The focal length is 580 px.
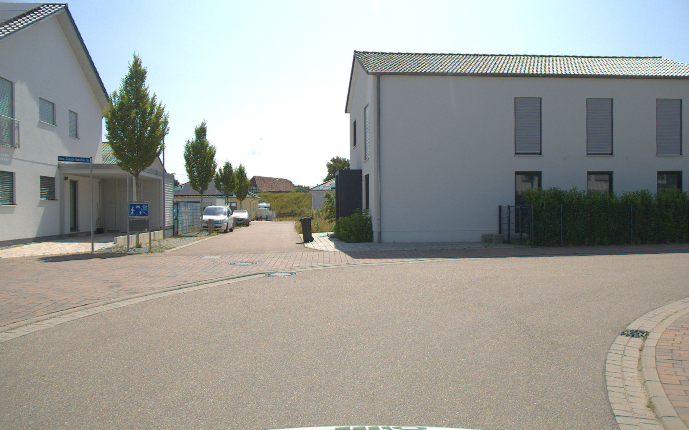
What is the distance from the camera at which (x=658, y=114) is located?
22.6 metres

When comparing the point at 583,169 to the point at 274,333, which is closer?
the point at 274,333

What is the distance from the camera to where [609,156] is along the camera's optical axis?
22.3 meters

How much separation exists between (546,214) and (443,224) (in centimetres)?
396

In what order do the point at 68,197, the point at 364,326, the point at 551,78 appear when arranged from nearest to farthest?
the point at 364,326 → the point at 551,78 → the point at 68,197

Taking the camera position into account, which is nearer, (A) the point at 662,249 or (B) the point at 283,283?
(B) the point at 283,283

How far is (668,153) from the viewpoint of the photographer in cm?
2263

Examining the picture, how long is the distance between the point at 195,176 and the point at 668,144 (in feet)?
81.7

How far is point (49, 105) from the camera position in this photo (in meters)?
23.7

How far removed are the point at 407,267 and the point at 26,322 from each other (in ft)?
29.3

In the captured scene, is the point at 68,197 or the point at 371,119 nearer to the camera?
the point at 371,119

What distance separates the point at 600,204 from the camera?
63.7ft

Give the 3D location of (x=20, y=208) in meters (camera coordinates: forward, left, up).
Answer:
(20.76, 11.80, 0.11)

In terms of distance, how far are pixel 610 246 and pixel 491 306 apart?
11107 millimetres

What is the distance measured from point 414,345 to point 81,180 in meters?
23.9

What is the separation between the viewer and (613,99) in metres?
22.3

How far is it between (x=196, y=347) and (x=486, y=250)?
519 inches

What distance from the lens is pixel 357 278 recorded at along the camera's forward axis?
1233 cm

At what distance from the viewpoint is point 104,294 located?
9.91 meters

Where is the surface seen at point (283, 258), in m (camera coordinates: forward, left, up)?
(16.25, 1.88, -1.26)

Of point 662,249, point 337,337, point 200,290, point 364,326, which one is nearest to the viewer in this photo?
point 337,337

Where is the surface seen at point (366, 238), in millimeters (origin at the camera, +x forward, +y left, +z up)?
(21904, -608, -987)

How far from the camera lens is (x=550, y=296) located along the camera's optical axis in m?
10.3
